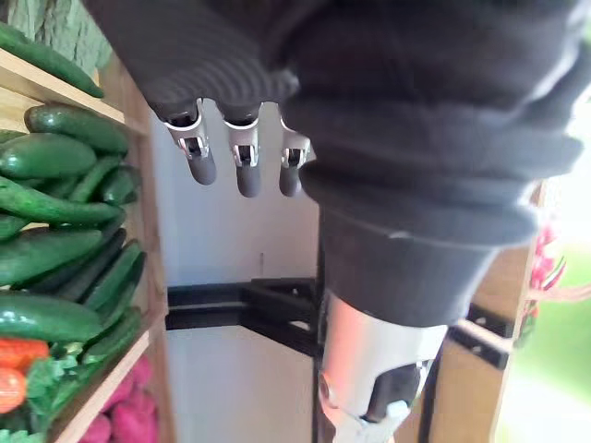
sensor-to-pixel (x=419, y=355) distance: 3.6in
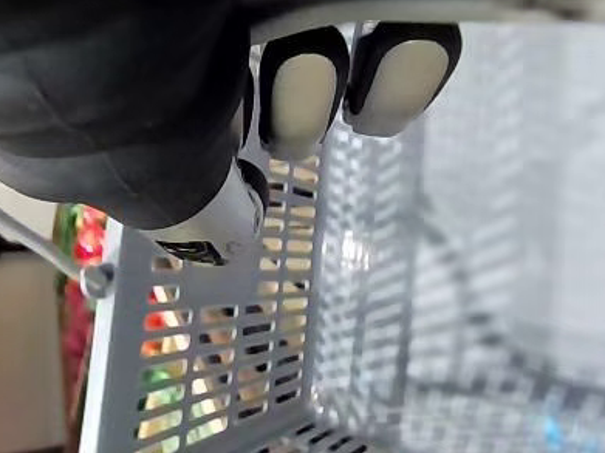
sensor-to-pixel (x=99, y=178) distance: 2.8in
